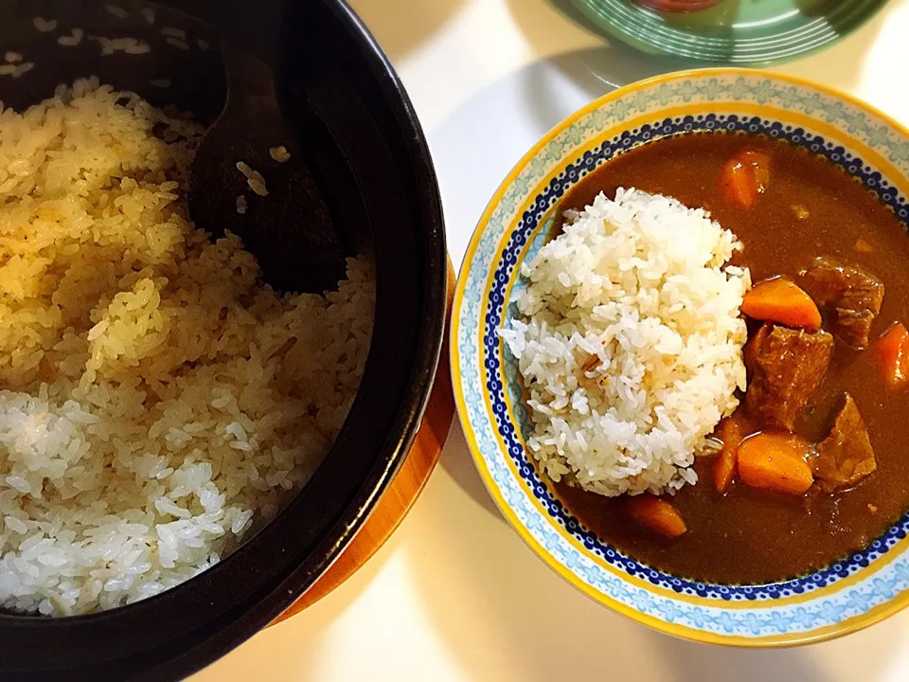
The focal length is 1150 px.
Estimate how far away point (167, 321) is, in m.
0.425
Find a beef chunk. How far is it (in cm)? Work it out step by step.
Position in the image: (784, 372)
Edge pixels: (762, 424), (803, 330)
Size in the image = √((803 - 762)² + (424 - 330)²) = 103 px
True size ≈ 3.8 cm
Depth = focal length × true size / size in the image = 1150 × 3.8 / 103 = 42.4 cm
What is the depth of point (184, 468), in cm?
40.8
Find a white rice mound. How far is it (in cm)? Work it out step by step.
Position in the image: (629, 342)
Edge pixels: (606, 493), (654, 197)
Size in the image = √((654 - 606)² + (493 - 197)²) = 300 px
True size ≈ 11.2 cm
Depth = focal length × true size / size in the image = 1150 × 11.2 / 300 = 42.9 cm
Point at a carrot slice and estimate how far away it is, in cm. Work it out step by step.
Position in the image: (730, 448)
Edge pixels: (719, 493), (739, 410)
Size in the image = √((739 - 719)² + (493 - 410)²) = 85 px
True size ≈ 3.2 cm
Depth = focal length × true size / size in the image = 1150 × 3.2 / 85 = 43.3 cm
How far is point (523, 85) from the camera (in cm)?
47.2
